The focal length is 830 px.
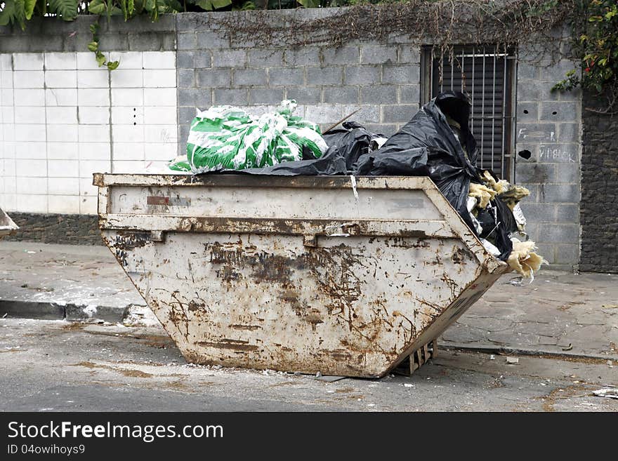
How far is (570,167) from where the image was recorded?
9.12 m

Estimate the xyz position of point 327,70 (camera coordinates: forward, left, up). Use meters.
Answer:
(9.70, -0.22, 1.88)

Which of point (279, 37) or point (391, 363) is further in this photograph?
point (279, 37)

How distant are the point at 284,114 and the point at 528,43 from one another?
4.40m

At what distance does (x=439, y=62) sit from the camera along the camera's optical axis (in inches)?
371

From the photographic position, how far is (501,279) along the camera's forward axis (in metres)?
8.99

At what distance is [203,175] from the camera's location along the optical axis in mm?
5445

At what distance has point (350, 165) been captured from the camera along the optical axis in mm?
5535

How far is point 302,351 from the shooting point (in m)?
5.39

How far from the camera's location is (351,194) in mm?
5152

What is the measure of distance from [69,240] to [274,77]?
345 centimetres

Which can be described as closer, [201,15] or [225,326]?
[225,326]

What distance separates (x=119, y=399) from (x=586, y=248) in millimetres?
6091

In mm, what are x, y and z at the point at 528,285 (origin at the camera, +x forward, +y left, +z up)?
(8609, -2284, -578)

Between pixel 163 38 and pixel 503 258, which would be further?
pixel 163 38

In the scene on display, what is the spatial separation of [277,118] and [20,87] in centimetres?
647

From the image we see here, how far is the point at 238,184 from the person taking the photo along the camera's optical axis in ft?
17.5

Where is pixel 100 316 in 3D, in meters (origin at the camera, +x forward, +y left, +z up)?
(7.50, 1.89, -0.78)

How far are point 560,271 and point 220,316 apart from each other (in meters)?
5.05

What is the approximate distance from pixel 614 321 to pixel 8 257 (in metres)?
6.85

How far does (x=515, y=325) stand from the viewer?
7105mm
